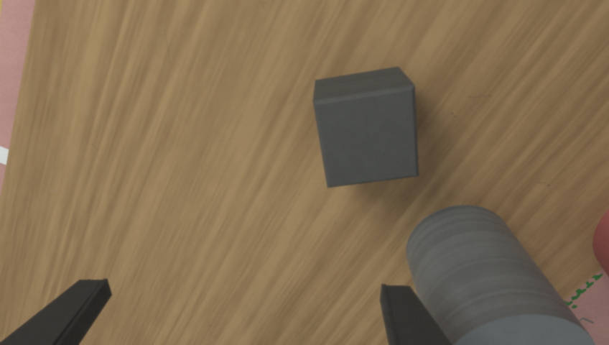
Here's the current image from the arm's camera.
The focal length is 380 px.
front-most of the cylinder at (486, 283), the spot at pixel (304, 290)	the cylinder at (486, 283)
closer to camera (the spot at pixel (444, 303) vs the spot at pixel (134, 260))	the spot at pixel (444, 303)
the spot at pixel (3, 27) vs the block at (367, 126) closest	the block at (367, 126)
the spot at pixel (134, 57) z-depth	15cm
